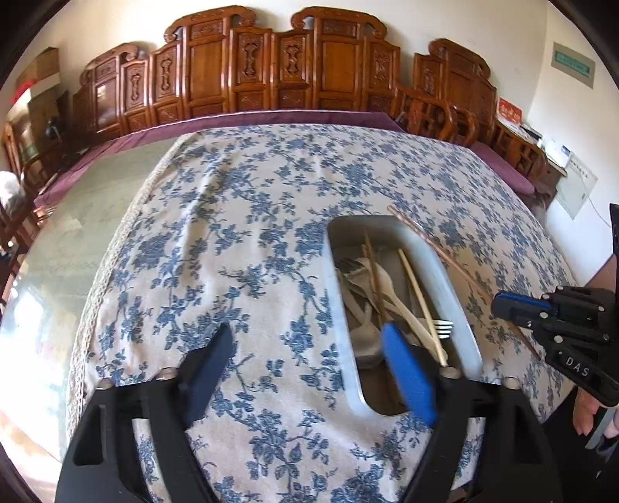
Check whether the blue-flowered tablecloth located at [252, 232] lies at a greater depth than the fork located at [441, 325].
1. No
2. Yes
2
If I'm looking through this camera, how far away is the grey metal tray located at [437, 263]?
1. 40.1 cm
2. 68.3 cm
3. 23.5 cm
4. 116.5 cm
3
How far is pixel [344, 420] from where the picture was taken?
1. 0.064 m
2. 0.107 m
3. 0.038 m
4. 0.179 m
4
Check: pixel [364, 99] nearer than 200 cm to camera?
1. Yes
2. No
1
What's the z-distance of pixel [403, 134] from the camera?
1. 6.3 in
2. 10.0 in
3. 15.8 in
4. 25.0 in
4
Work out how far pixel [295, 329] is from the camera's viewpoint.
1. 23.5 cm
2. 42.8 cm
1
